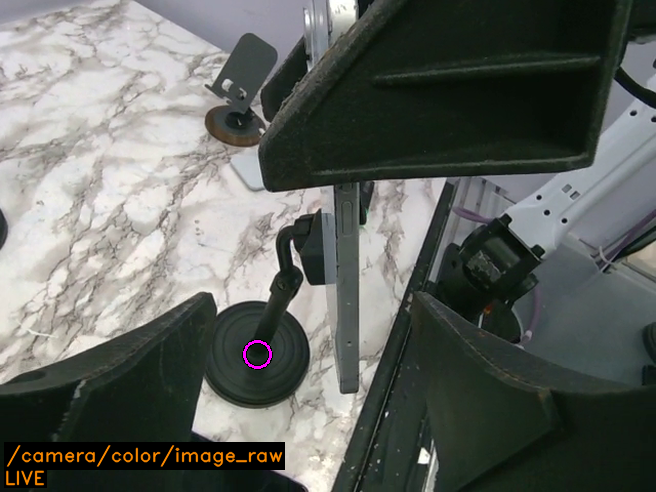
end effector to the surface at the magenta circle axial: 9.8 centimetres.
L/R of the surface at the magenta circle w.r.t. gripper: Left.
